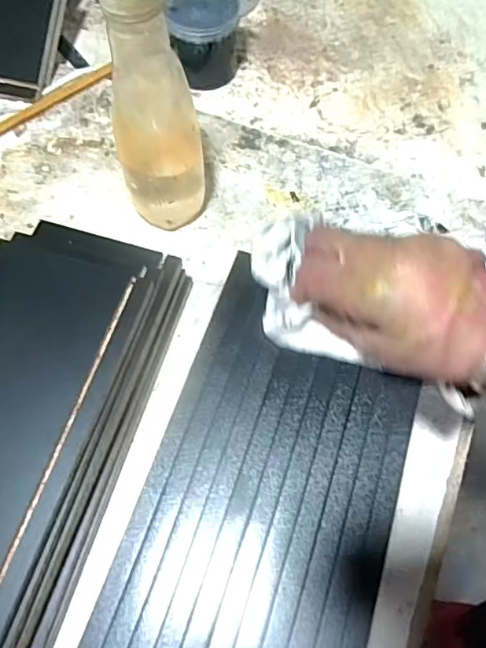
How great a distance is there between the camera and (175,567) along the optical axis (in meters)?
0.274

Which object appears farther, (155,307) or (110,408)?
(155,307)

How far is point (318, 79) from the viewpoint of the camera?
2.083ft

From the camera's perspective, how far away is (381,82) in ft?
2.086

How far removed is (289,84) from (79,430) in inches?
18.74

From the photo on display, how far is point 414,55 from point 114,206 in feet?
1.389

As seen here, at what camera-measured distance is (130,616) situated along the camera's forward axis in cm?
26.4

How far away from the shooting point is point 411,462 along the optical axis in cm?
43.3

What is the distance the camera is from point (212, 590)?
0.891 feet

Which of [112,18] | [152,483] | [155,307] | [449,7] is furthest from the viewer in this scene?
[449,7]

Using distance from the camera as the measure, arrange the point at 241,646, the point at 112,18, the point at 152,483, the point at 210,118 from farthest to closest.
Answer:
the point at 210,118 > the point at 112,18 > the point at 152,483 > the point at 241,646

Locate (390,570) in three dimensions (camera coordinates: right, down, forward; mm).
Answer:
(109, 182, 398)

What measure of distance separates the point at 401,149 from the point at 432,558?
0.417 m

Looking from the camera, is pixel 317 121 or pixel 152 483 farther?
pixel 317 121

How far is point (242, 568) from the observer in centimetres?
27.6

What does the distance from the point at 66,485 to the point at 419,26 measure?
2.244ft

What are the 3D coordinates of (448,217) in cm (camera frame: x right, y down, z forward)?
(20.6, -10.6, 53.4)

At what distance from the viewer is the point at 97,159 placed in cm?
55.8

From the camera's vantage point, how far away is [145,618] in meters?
0.264

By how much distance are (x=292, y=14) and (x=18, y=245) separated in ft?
1.623

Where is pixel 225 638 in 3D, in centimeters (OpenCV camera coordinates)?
(-0.9, 15.4, 26.3)

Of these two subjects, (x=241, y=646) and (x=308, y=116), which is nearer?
(x=241, y=646)

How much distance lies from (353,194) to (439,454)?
0.874 feet
